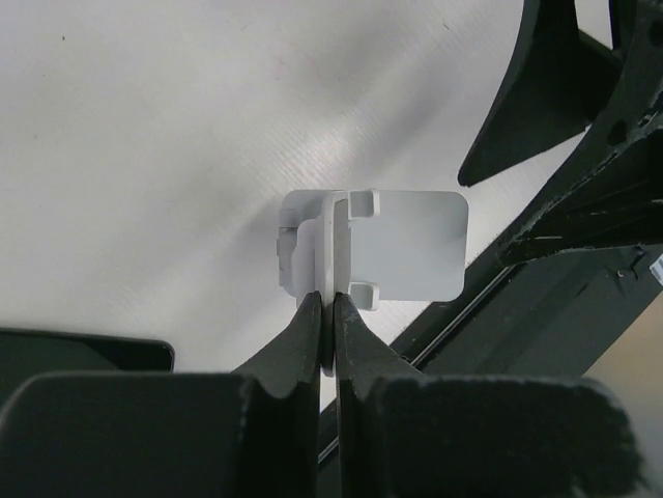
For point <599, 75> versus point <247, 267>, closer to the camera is point <599, 75>.
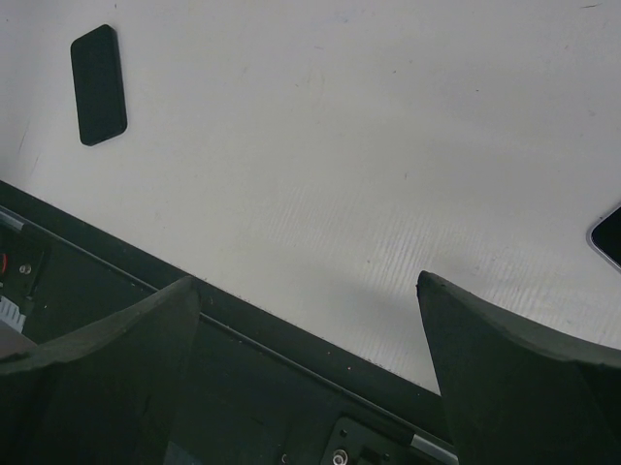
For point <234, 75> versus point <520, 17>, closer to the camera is point <520, 17>.
